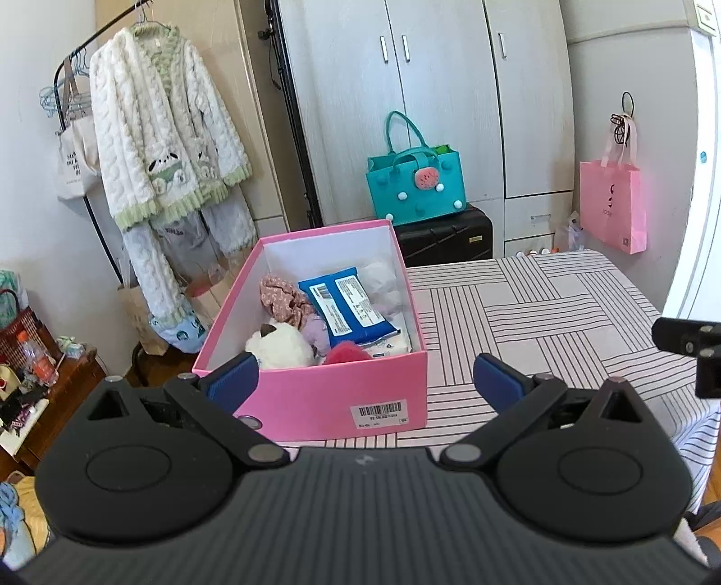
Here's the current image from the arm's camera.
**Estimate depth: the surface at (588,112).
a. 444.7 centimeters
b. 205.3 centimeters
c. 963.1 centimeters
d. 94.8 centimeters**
d

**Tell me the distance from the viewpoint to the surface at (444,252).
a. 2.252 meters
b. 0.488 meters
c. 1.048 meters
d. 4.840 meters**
c

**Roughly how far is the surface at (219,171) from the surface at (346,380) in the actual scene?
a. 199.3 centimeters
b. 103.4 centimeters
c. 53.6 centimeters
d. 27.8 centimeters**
b

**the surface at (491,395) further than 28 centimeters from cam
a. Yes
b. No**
b

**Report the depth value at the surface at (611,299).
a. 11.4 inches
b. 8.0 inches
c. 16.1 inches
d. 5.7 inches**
c

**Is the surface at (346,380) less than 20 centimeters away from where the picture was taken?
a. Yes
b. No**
b

